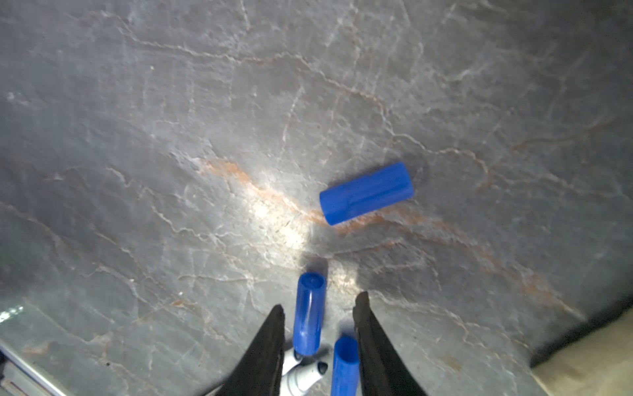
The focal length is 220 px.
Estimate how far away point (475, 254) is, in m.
0.092
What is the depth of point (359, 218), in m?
0.098
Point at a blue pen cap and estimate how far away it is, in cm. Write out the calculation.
Position in the image: (385, 187)
Opposite edges: (360, 177), (372, 210)
Apparent span = sqrt((372 - 360)**2 + (210 - 177)**2) = 35 px
Actual span ~ 1.3 cm
Distance from the camera = focal length * actual span / apparent span = 220 * 1.3 / 35 = 8.2 cm
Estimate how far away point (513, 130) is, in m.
0.079
